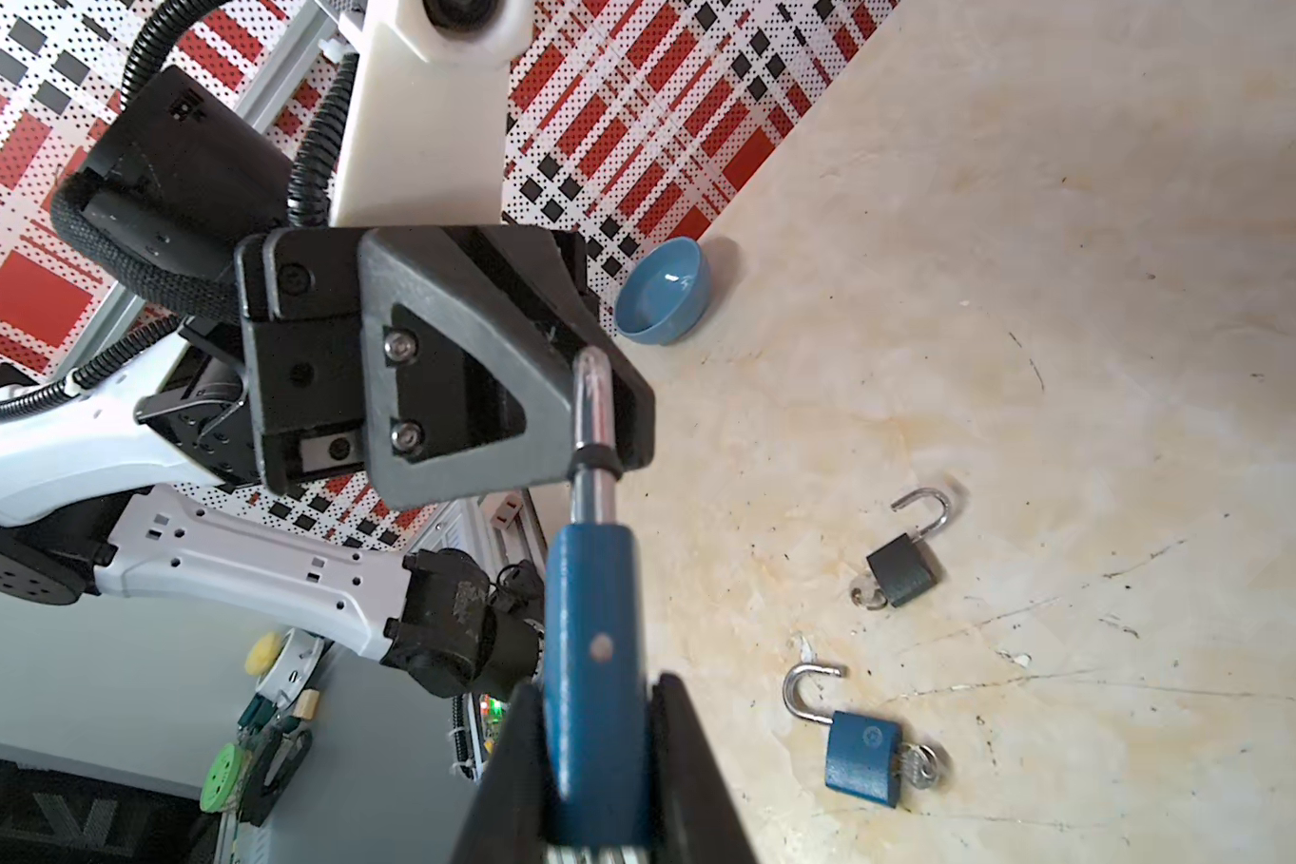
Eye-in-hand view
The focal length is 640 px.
### How wide does the blue padlock measure? (Unit: millimetres) Just the number.
12

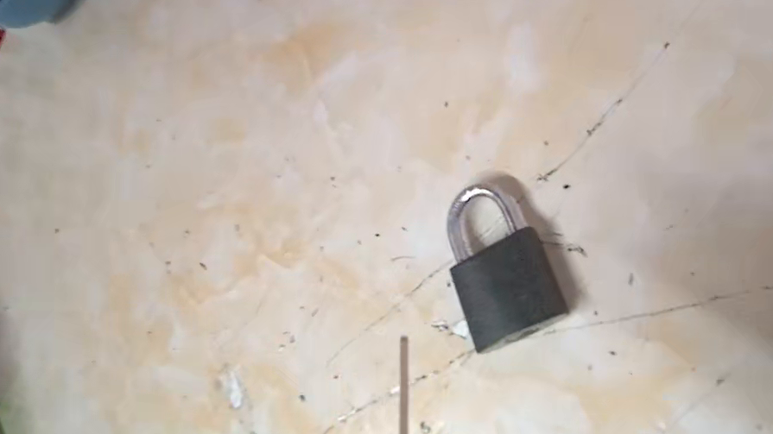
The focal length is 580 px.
### How wide does the small black padlock measure? (Unit: millimetres) Just the number.
32

